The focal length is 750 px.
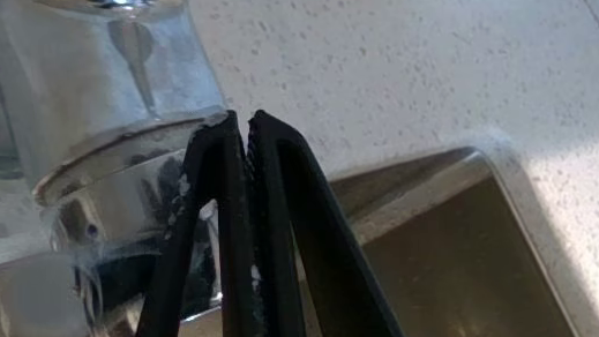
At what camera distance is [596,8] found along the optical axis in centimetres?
56.2

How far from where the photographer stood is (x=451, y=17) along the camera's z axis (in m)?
0.46

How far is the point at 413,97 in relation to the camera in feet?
1.31

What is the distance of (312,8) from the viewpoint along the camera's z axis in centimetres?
38.6

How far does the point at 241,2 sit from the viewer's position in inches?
13.89
